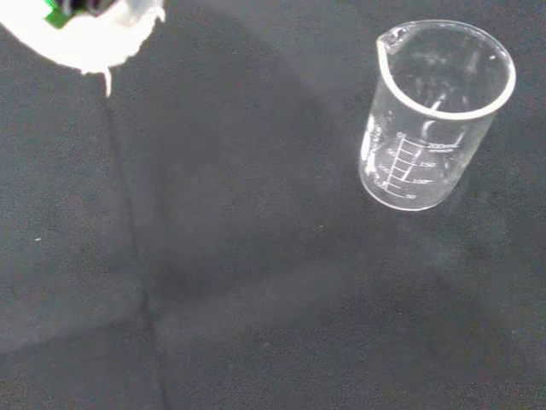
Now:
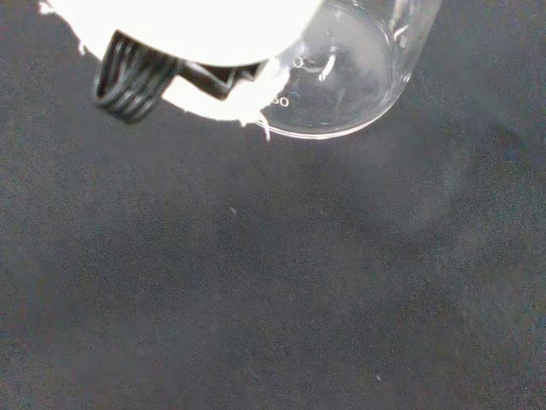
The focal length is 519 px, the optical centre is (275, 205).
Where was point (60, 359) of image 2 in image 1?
[233, 300]
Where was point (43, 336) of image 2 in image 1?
[223, 288]
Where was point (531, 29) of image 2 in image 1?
[504, 113]
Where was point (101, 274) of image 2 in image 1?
[249, 257]
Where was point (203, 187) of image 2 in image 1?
[301, 211]
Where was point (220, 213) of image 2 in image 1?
[312, 226]
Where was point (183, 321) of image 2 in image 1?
[295, 283]
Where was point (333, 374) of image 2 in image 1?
[377, 313]
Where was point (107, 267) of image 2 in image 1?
[252, 254]
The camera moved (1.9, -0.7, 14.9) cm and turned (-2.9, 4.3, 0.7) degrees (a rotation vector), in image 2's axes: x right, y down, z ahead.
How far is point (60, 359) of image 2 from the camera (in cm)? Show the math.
In image 1: (233, 300)
Lens distortion: small
With the camera's turn undone = (233, 300) rotated by (2.9, -4.3, -0.7) degrees = (195, 275)
Parallax in x = 195 − 60 = 135 px
Pixels from centre = 195 − 275 = -80 px
Depth = (focal length × move right − pixels from centre × move ahead) ÷ parallax = (519 × 1.9 − (-80) × 14.9) ÷ 135 = (986.1 − (-1192)) ÷ 135 = 2178.1 ÷ 135 = 16.1 cm
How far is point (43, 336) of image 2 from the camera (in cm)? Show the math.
In image 1: (223, 288)
Lens distortion: small
With the camera's turn undone = (223, 288) rotated by (2.9, -4.3, -0.7) degrees = (185, 263)
Parallax in x = 185 − 43 = 142 px
Pixels from centre = 185 − 275 = -90 px
Depth = (focal length × move right − pixels from centre × move ahead) ÷ parallax = (519 × 1.9 − (-90) × 14.9) ÷ 142 = (986.1 − (-1341)) ÷ 142 = 2327.1 ÷ 142 = 16.4 cm
